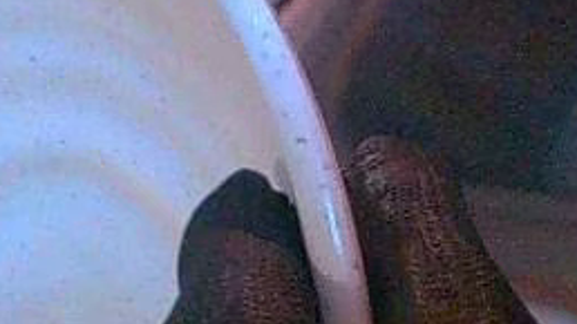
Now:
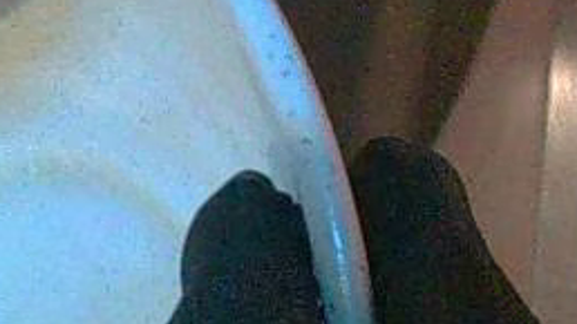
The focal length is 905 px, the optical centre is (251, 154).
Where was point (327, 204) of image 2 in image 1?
moved
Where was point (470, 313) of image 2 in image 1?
on the gripper
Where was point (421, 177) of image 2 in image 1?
on the gripper
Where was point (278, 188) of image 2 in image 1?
on the gripper
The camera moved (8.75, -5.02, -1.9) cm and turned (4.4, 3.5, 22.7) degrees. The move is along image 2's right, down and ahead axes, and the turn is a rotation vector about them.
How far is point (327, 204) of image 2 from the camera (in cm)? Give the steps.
Match in image 1: it moved, so can't triangulate
Depth by eye ≈ 7.3 cm
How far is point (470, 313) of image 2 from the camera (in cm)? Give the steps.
Match in image 1: it moves with the camera, so can't triangulate
Depth by eye ≈ 6.8 cm
